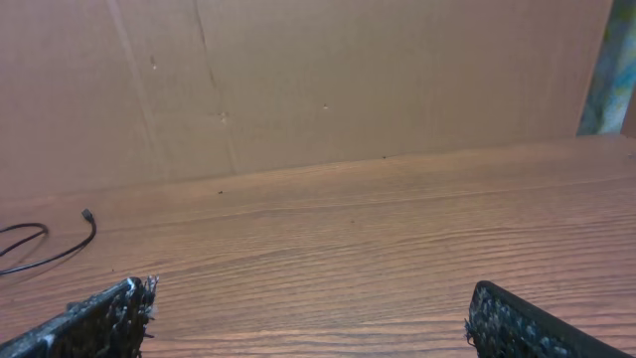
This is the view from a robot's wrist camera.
From the camera, how far is the point at (180, 258)? (in millimetres)

~422 mm

What's the depth of the point at (194, 264) in this frame? (in millimetres)

~408 mm

The point at (212, 323) and the point at (368, 115): which of them is farther from the lens?

the point at (368, 115)

The point at (136, 323) is how far from the camera? (in millimetres)

~86 mm

Depth reading at the point at (384, 95)? (in millimetres)

~585 mm

I need the actual distance from the point at (194, 264) to the point at (21, 38), not the on-screen one. (in millimetres)

~515 mm

